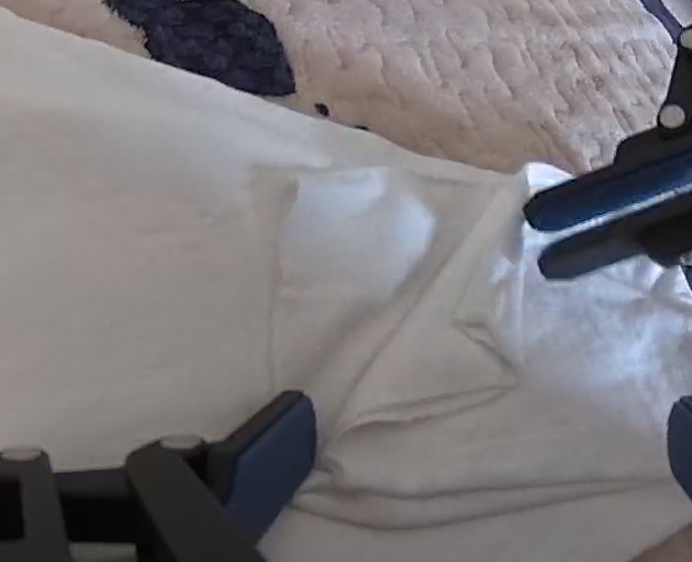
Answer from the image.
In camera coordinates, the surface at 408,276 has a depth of 197 mm.
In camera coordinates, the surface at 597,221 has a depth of 195 mm.
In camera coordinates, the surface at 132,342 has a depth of 148 mm.
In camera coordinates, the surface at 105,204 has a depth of 160 mm.
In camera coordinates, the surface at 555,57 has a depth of 335 mm.
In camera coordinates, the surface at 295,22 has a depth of 248 mm.
